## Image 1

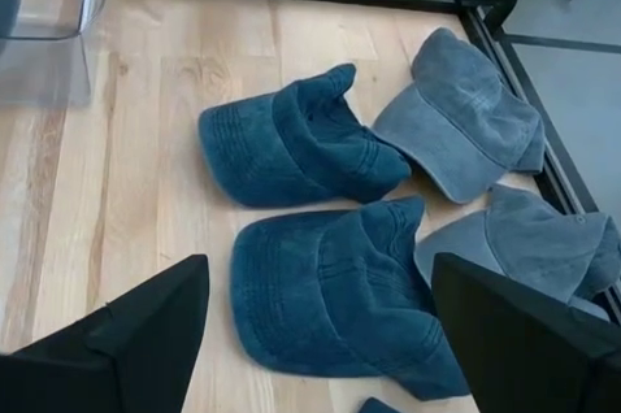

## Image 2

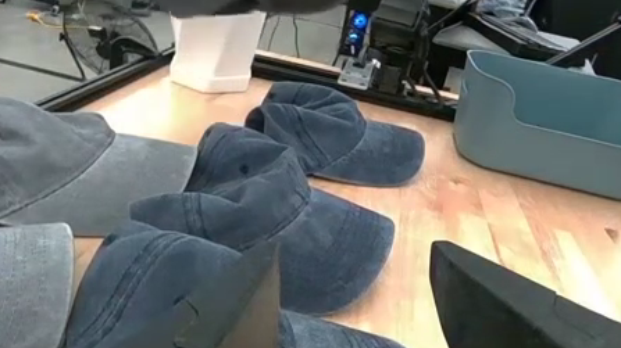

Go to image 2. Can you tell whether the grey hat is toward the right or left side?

left

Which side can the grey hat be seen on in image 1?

right

